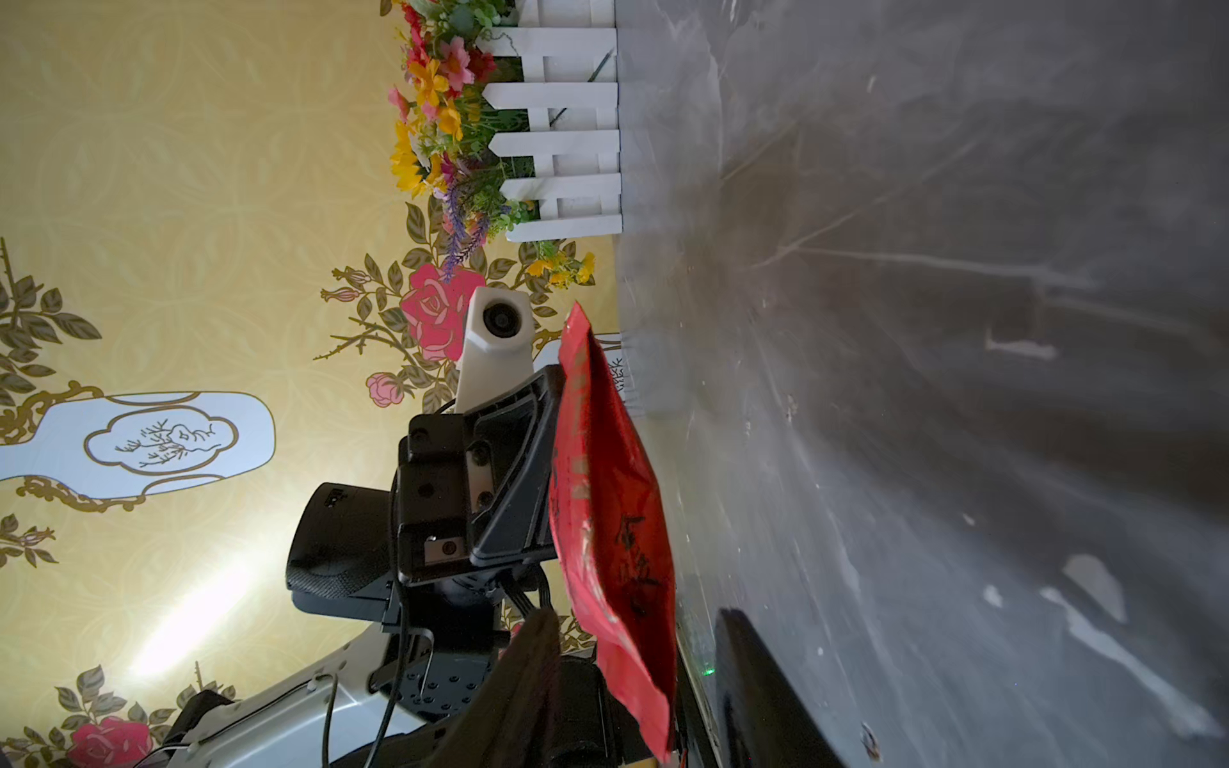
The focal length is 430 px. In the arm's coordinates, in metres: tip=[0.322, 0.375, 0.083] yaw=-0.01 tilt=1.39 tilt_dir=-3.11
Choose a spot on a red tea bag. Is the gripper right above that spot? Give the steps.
Red tea bag: pixel (608, 521)
Spot straight below the gripper: (635, 631)
Error right in the picture: about -0.017 m
Error up in the picture: about 0.014 m
Picture right, in the arm's axes = (cos(yaw), sin(yaw)) = (cos(-0.01), sin(-0.01)) = (1.000, -0.010)
Picture up, in the arm's axes = (-sin(yaw), cos(yaw)) = (0.010, 1.000)
Move = error right * picture right + error up * picture up = -0.017 * (1.000, -0.010) + 0.014 * (0.010, 1.000) = (-0.017, 0.014) m
Goal = tip + move = (0.322, 0.375) + (-0.017, 0.014) = (0.305, 0.389) m
Distance to move = sqrt((-0.017)^2 + 0.014^2) = 0.022 m
Lined up (within 0.02 m)? 0.022 >= 0.02, so no
